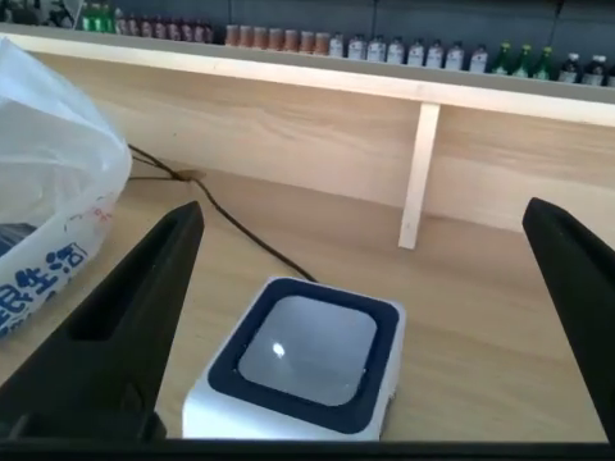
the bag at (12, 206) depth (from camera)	15.0 in
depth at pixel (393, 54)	69.4 in
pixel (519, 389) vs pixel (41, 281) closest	pixel (519, 389)
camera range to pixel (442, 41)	71.5 in
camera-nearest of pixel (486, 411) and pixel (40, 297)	pixel (486, 411)
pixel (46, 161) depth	14.2 in
